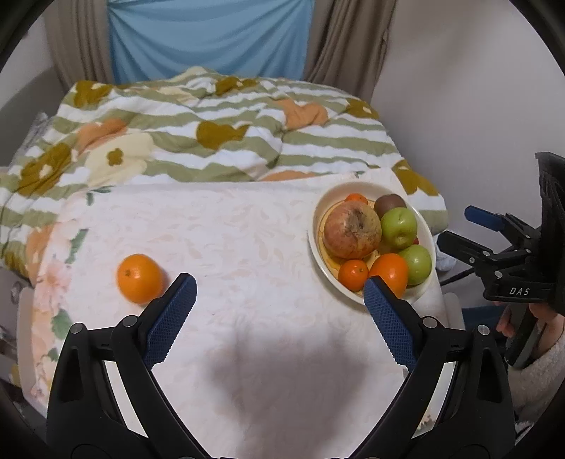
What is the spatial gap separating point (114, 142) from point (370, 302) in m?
0.835

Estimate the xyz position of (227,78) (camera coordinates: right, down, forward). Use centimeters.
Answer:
(-28.0, -72.0, 94.8)

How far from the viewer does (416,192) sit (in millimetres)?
507

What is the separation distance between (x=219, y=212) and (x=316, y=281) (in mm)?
160

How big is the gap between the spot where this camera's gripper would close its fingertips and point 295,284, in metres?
0.132

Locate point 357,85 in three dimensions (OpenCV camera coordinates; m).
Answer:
(0.498, -0.863, 1.186)

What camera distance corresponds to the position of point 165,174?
0.549m

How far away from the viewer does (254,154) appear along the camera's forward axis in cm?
55.6

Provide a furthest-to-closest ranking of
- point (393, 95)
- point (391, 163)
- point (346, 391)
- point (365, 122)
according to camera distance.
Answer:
point (393, 95)
point (365, 122)
point (391, 163)
point (346, 391)

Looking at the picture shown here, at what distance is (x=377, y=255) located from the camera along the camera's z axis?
0.922 feet

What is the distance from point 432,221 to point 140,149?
909 mm

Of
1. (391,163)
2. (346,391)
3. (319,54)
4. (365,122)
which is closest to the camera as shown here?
(346,391)

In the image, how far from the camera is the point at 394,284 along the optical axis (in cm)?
20.2

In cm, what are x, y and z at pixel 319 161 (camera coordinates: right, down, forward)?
(11.7, -16.7, 65.1)

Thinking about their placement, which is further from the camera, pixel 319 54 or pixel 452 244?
pixel 319 54

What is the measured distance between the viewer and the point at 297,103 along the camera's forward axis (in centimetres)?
86.8

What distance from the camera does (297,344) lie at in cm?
21.0

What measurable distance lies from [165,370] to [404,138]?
3.926ft

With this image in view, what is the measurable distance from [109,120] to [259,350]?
912 millimetres

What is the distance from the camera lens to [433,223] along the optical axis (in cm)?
49.5

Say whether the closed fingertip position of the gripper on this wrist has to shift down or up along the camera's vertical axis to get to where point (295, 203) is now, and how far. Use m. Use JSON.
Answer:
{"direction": "up", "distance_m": 0.054}

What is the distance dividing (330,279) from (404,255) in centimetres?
10.7

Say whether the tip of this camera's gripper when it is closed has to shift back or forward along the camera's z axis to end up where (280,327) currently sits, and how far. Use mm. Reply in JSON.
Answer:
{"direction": "forward", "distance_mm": 90}

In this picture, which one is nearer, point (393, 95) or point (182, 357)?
point (182, 357)

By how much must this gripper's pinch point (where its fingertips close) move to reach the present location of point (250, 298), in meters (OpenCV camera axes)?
(-0.035, 0.059, 0.105)

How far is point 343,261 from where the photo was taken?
0.884 ft

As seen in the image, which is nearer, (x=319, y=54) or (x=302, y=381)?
(x=302, y=381)
